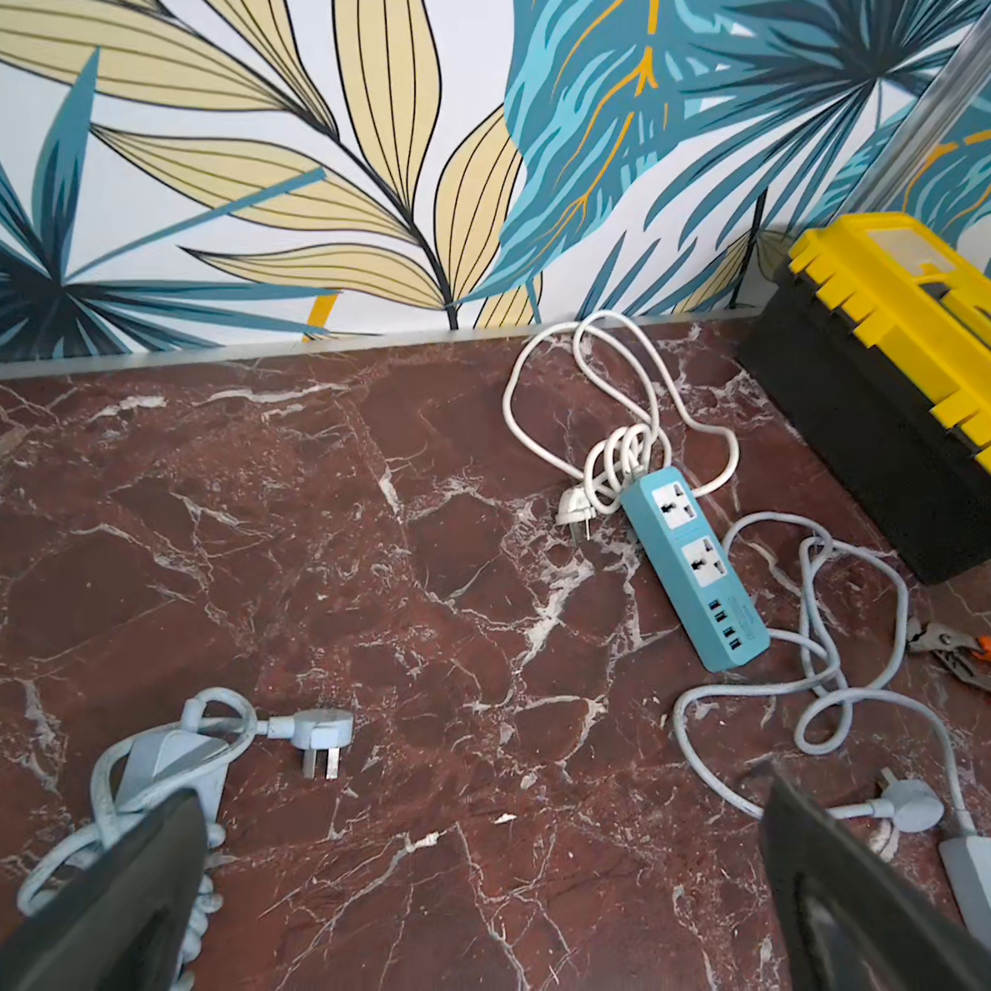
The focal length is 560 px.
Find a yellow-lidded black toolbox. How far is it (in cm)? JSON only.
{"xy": [964, 422], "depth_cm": 50.3}
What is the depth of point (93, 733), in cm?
33.3
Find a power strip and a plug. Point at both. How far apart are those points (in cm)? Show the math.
Power strip: pixel (703, 586), depth ≈ 45.6 cm
Plug: pixel (314, 728), depth ≈ 33.2 cm
Gap across the image ≈ 28.6 cm
Depth gap = 45.6 − 33.2 = 12.4 cm
Straight-line distance = √(gap across the image² + depth gap²) = √(28.6² + 12.4²) = 31.2 cm
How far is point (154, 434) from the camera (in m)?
0.45
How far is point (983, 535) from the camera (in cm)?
51.6
